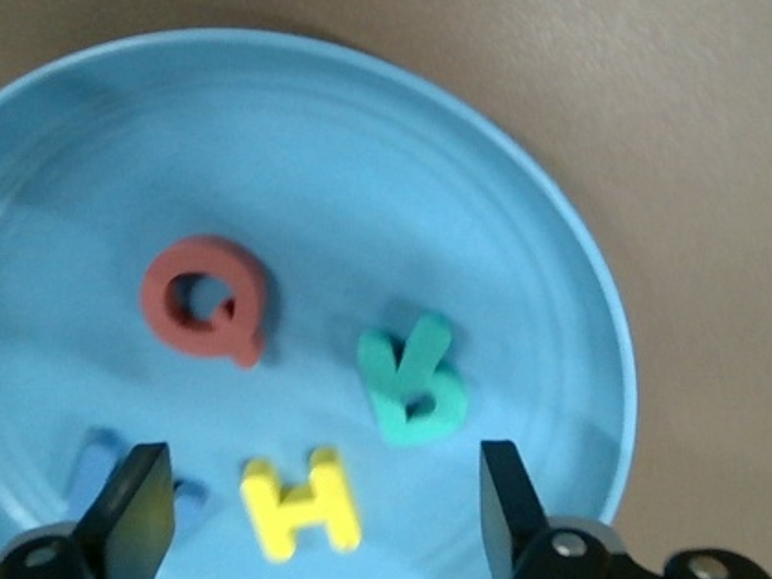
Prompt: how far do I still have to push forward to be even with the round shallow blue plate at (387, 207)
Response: About 2.5 centimetres.

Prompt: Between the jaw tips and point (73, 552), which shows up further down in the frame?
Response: Point (73, 552).

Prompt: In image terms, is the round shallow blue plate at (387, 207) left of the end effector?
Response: No

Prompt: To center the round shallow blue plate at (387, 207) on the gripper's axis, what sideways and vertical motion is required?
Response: 1.5 centimetres right; 5.7 centimetres up.

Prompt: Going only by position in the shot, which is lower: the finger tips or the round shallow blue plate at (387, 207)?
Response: The finger tips.

